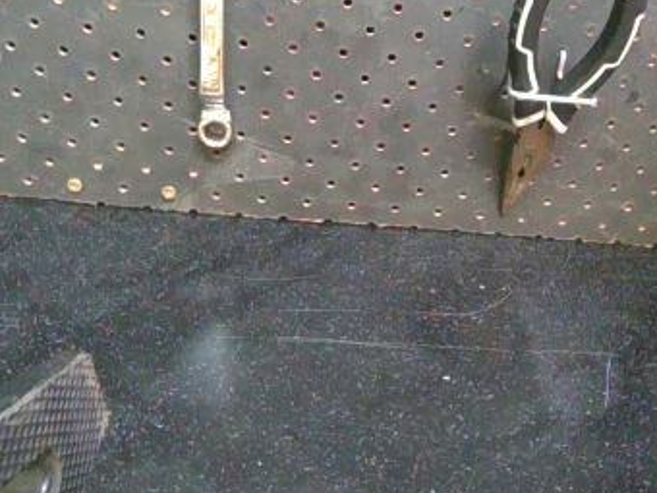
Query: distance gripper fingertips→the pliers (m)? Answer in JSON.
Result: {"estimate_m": 0.239}
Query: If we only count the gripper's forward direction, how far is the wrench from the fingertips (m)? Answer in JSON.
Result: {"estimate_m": 0.236}
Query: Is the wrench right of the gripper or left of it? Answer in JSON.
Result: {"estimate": "left"}
